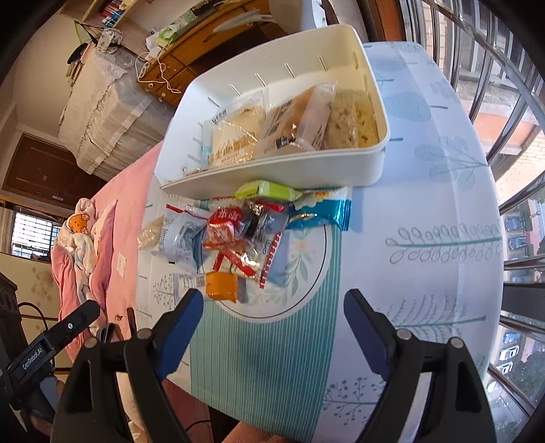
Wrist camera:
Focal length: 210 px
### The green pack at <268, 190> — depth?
7.9 inches.

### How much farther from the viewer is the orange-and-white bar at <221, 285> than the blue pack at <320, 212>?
1.8 inches.

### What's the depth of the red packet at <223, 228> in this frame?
8.5 inches.

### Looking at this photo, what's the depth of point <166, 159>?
11.3 inches.

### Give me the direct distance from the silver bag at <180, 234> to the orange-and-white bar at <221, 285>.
3.6 inches.

